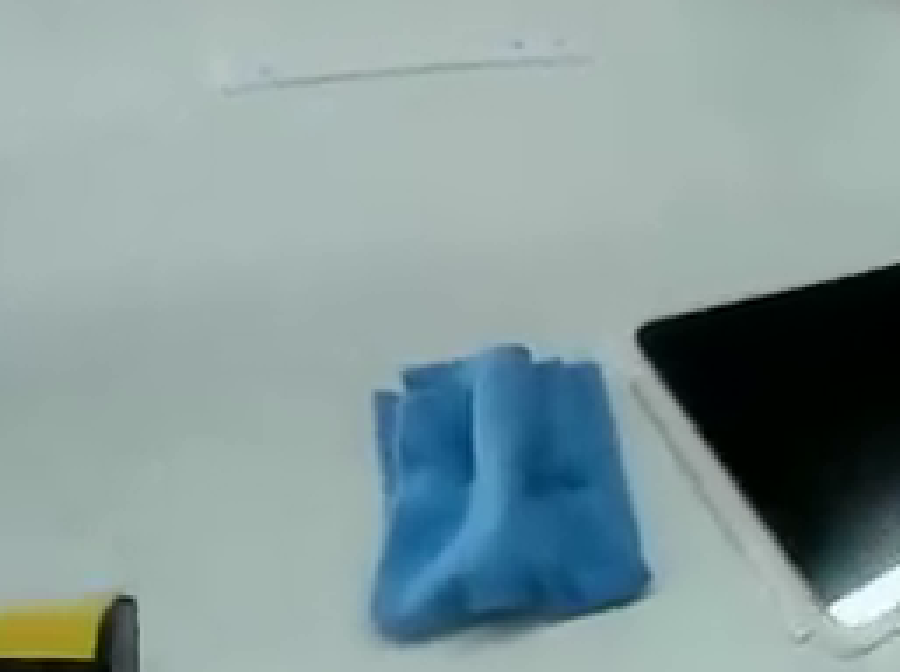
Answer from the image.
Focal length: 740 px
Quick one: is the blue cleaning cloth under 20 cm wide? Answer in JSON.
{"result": true}
